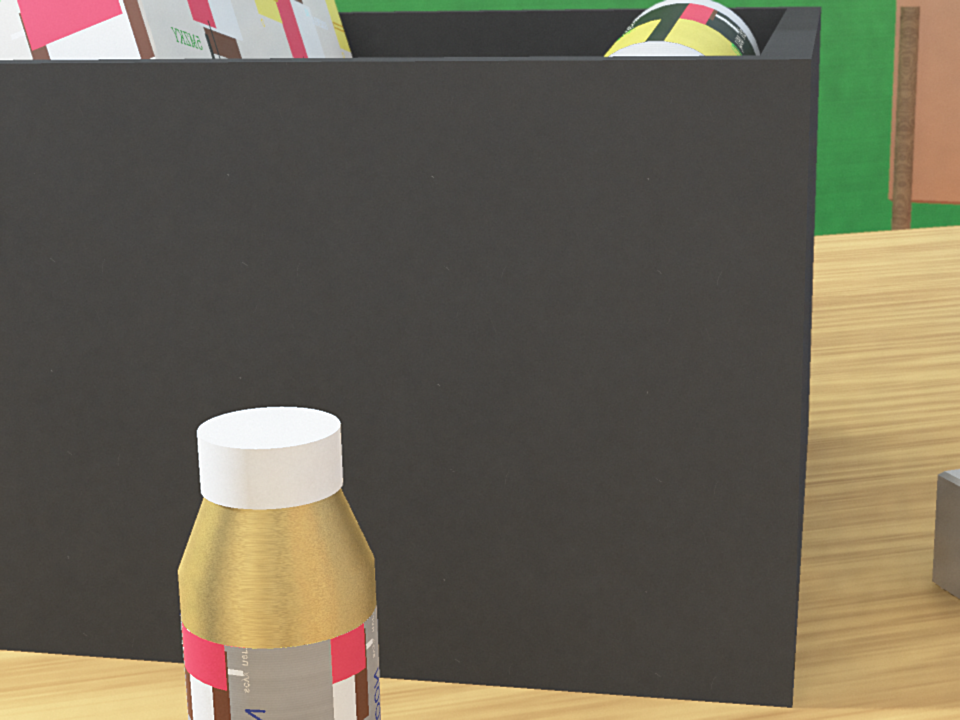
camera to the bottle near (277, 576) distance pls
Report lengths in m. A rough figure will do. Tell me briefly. Looks like 0.34 m.
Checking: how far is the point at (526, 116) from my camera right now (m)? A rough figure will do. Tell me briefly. 0.41 m, roughly.
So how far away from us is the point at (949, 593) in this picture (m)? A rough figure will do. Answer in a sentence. It's 0.51 m away.
